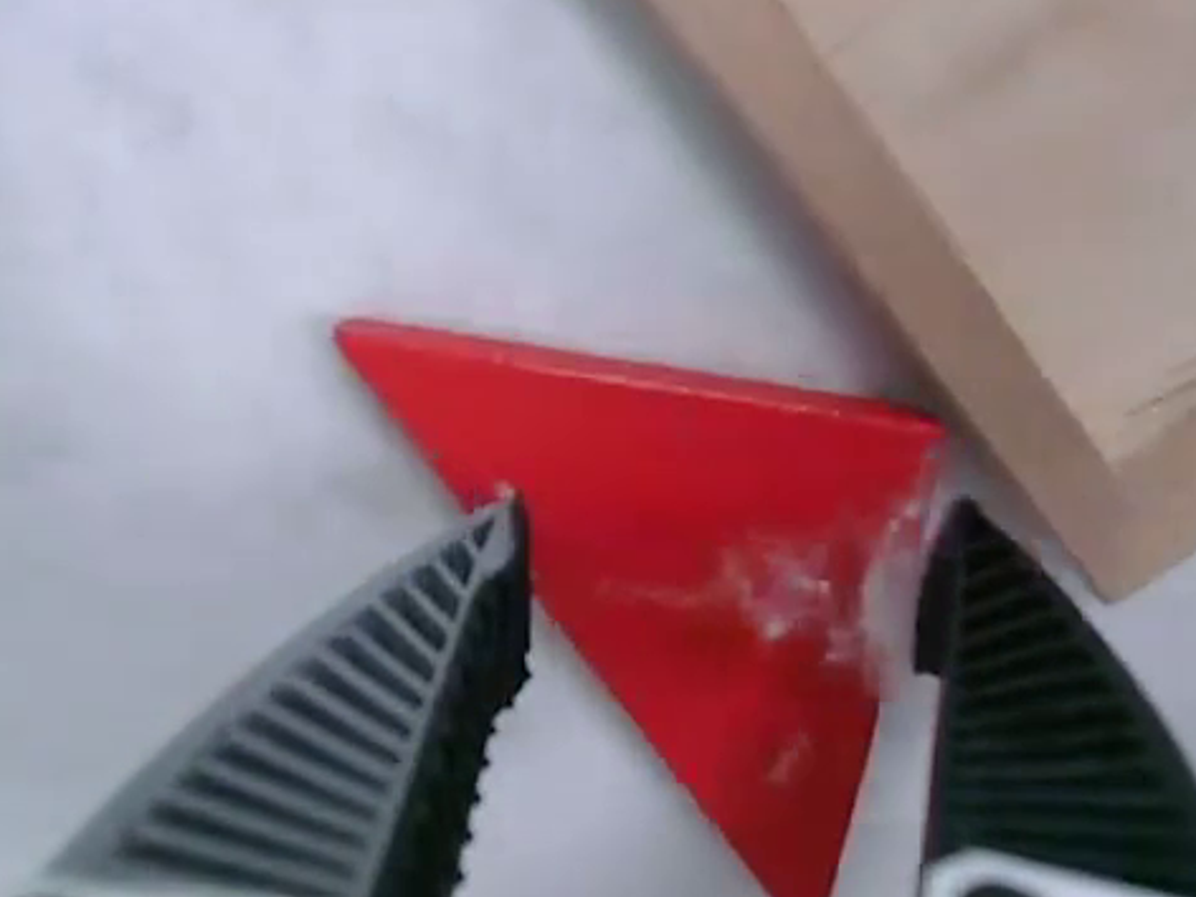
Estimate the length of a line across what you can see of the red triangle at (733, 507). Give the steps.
Actual span ≈ 4.4 cm
Edges: (571, 635), (866, 404)
Span in pixels = sqrt((866 - 571)^2 + (635 - 404)^2) = 375 px
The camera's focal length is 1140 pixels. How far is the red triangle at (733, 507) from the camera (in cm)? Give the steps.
Depth = focal length * actual span / span in pixels = 1140 * 4.4 / 375 = 13.4 cm
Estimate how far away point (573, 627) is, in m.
0.14
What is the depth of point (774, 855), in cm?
14.6
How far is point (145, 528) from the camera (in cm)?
14.8
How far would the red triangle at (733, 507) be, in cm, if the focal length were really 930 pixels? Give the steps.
Depth = focal length * actual span / span in pixels = 930 * 4.4 / 375 = 10.9 cm
